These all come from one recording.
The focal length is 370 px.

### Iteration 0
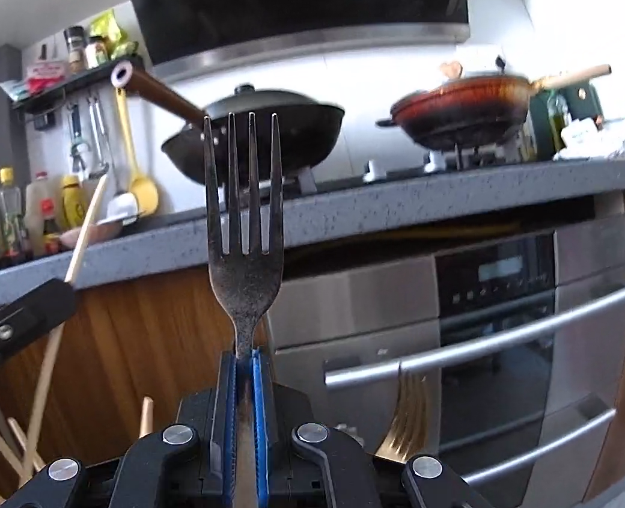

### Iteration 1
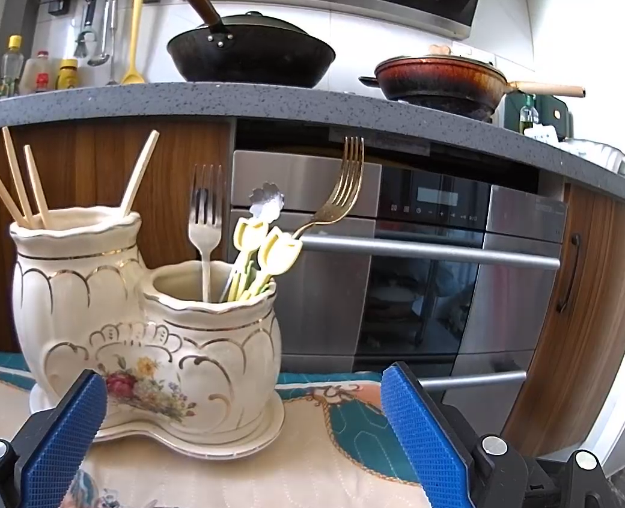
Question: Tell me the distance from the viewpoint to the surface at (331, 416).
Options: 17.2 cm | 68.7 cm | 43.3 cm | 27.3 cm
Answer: 27.3 cm

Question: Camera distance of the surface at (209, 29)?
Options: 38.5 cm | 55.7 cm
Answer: 55.7 cm

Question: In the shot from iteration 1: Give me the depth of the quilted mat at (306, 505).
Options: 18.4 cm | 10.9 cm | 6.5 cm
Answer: 18.4 cm

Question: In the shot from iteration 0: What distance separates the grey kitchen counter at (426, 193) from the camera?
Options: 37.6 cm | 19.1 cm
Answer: 37.6 cm

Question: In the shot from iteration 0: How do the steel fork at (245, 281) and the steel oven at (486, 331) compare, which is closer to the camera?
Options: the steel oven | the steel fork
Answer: the steel fork

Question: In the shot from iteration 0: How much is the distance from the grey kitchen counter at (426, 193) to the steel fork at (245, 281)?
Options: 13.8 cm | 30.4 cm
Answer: 30.4 cm

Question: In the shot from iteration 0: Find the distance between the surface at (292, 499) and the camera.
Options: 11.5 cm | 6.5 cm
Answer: 6.5 cm

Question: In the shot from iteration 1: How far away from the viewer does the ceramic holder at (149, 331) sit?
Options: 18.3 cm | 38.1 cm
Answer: 18.3 cm

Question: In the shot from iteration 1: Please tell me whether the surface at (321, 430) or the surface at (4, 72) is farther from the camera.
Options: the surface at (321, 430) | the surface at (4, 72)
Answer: the surface at (4, 72)

